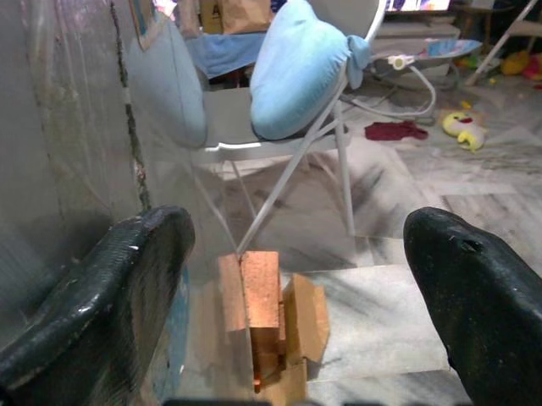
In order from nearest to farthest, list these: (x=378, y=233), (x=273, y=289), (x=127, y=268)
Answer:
(x=127, y=268) < (x=273, y=289) < (x=378, y=233)

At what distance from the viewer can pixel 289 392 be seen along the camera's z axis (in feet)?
2.51

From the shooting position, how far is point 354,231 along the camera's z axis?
3.771 ft

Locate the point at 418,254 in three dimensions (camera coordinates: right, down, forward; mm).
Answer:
(40, 15, 96)

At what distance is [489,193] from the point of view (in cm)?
133.8

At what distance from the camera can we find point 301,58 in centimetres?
78.0

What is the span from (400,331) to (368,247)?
0.956 ft

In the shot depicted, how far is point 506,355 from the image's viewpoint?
0.203 feet

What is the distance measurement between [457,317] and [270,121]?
0.75 meters

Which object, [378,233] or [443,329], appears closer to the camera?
[443,329]

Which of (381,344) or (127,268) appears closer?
(127,268)

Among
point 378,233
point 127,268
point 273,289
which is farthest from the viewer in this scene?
point 378,233

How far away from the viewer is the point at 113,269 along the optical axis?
6.1cm

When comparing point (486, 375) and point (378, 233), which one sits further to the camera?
point (378, 233)

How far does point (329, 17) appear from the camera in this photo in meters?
0.88

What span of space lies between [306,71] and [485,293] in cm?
74.6

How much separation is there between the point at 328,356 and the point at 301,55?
0.73 metres

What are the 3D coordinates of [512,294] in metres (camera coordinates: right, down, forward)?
(0.042, 0.017, 0.061)

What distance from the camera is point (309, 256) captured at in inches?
42.94

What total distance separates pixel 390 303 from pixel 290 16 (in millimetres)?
829

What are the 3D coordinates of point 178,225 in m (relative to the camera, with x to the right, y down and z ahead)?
(-0.025, 0.006, 0.090)

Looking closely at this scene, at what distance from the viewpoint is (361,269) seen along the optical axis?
105.3 centimetres

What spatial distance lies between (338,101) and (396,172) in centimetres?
72.4
